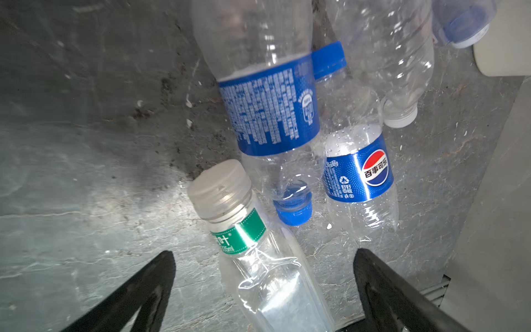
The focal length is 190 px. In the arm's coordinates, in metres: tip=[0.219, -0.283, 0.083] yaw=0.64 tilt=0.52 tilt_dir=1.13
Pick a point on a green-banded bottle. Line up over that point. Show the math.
Green-banded bottle: pixel (238, 230)
Where the gripper would land: (243, 232)
Offset right in the picture ≈ -0.002 m
Offset up in the picture ≈ 0.002 m
Picture right, in the arm's axes = (cos(yaw), sin(yaw)) = (cos(0.64), sin(0.64)) = (0.802, 0.597)
Picture up, in the arm's axes = (-sin(yaw), cos(yaw)) = (-0.597, 0.802)
Move = offset right · picture right + offset up · picture up = -0.002 · (0.802, 0.597) + 0.002 · (-0.597, 0.802) = (-0.003, 0.000) m
Goal = tip + move = (0.219, -0.283) + (-0.003, 0.000) = (0.216, -0.283) m
Distance to move = √((-0.003)² + 0.000²) = 0.003 m
Lined up before moving (within 0.02 m)? 0.003 < 0.02, so yes
